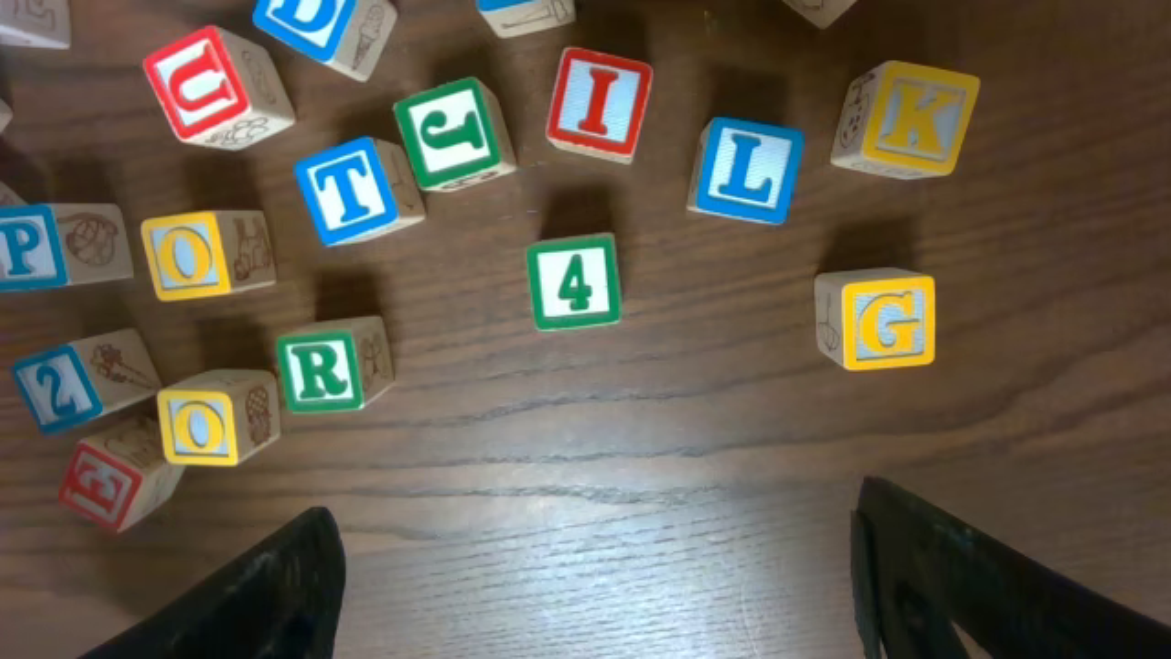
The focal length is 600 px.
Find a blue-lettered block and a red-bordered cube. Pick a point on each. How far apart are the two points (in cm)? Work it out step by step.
Blue-lettered block: at (751, 152), depth ≈ 19.0 cm
Red-bordered cube: at (604, 81), depth ≈ 19.0 cm
Difference in the image plane ≈ 5.2 cm
Depth difference = 19.0 − 19.0 = 0.0 cm
Distance = √(difference in the image plane² + depth difference²) = √(5.2² + 0.0²) = 5.2 cm
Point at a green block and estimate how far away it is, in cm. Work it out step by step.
Location: (575, 284)
Opposite edges: (569, 238), (580, 327)
Span in the image = √((580 − 569)² + (327 − 238)²) = 90 px
True span ≈ 3.1 cm
Distance from the camera = focal length × true span ÷ span in the image = 600 × 3.1 ÷ 90 = 20.7 cm
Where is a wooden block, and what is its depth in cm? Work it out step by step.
Location: (216, 85)
Opposite edges: (167, 117), (271, 64)
Span in the image = √((271 − 167)² + (117 − 64)²) = 117 px
True span ≈ 4.0 cm
Distance from the camera = focal length × true span ÷ span in the image = 600 × 4.0 ÷ 117 = 20.5 cm
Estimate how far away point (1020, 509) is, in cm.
23.7
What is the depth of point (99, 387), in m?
0.23
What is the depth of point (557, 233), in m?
0.23
